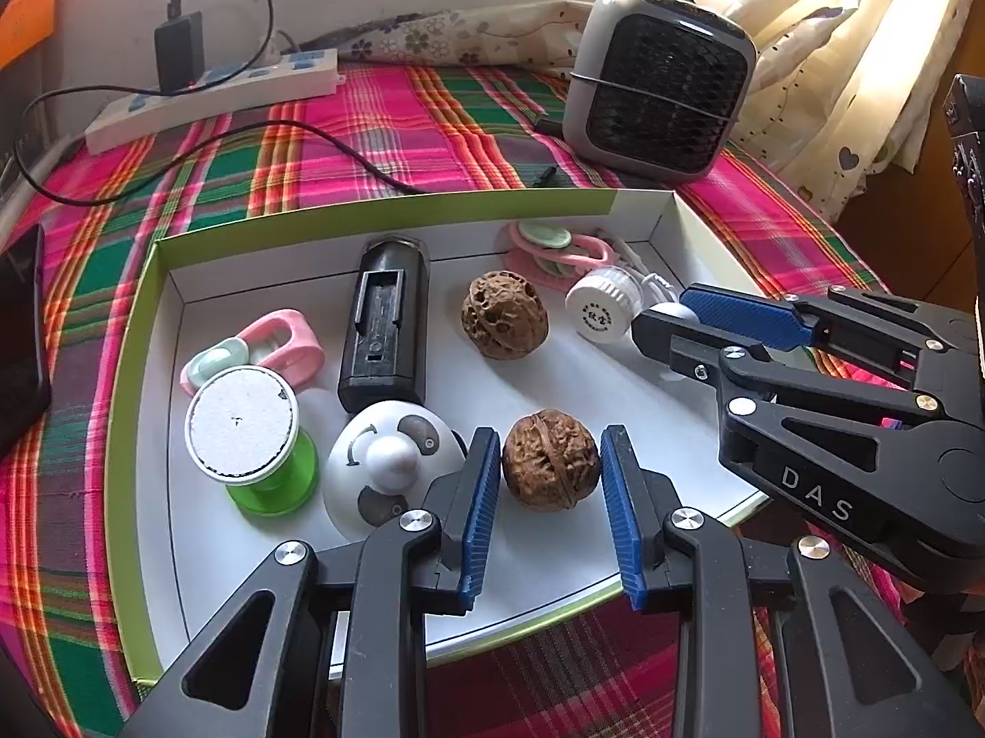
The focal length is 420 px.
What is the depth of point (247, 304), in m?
0.139
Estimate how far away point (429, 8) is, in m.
0.352
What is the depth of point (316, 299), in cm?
14.9
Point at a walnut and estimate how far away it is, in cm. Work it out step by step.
Pixel: (550, 457)
Endpoints: (531, 415), (568, 508)
Size in the image = √((568 - 531)² + (508 - 415)²) = 100 px
Actual size ≈ 2.8 cm
Distance = focal length × actual size / size in the image = 420 × 2.8 / 100 = 11.8 cm
